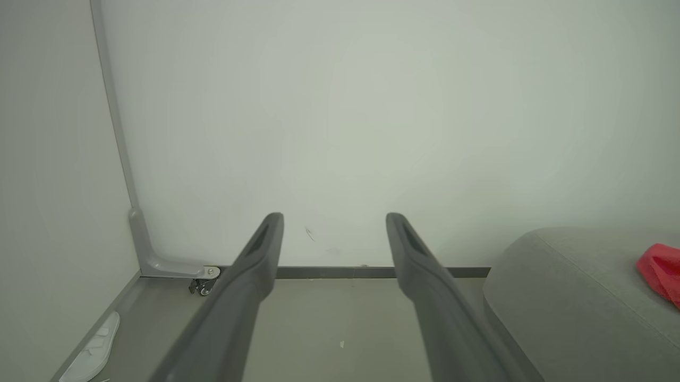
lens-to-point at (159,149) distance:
24.0 in
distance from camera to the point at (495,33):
22.9 in
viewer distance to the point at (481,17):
22.3 in
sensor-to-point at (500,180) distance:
29.6 in
